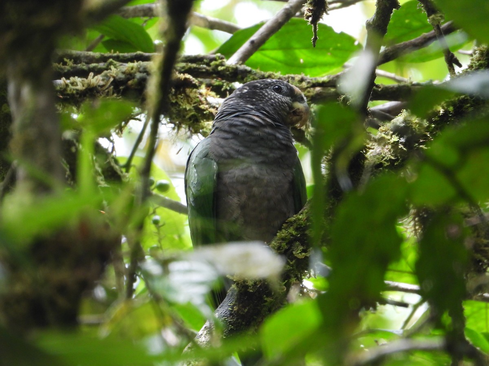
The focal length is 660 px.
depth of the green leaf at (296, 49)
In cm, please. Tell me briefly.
73.1 cm or so.
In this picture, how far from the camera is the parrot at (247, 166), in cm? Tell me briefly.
About 63.5 cm from the camera.
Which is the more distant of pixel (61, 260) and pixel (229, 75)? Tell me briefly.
Probably pixel (229, 75).
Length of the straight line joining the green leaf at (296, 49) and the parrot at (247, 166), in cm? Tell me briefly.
approx 17.3 cm
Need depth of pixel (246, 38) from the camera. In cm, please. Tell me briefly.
Around 72.1 cm.
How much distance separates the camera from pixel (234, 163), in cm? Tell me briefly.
It's 62.8 cm away.
